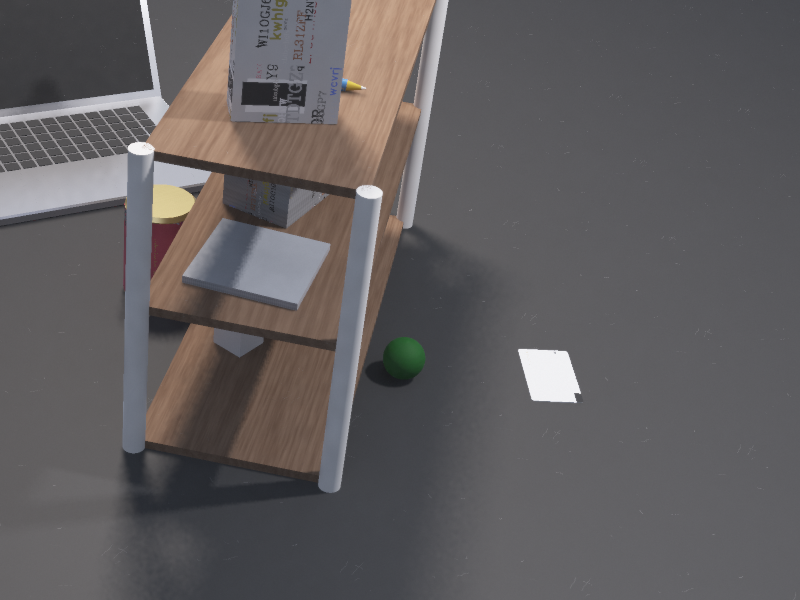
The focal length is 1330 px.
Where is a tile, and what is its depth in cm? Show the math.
Pixel: (257, 264)
Opposite edges: (201, 249), (314, 277)
Apparent span = √((314 - 201)² + (277 - 249)²) = 116 px
Real span ≈ 10.6 cm
Depth = focal length × real span / apparent span = 1330 × 10.6 / 116 = 121.5 cm
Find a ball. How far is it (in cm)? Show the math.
Pixel: (404, 358)
Opposite edges: (404, 337), (404, 379)
Apparent span = 379 - 337 = 42 px
Real span ≈ 4.2 cm
Depth = focal length × real span / apparent span = 1330 × 4.2 / 42 = 133.0 cm
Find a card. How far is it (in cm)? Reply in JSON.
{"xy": [550, 376], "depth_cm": 137.6}
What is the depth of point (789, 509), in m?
1.25
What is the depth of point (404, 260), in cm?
152.3
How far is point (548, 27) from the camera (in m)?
2.15
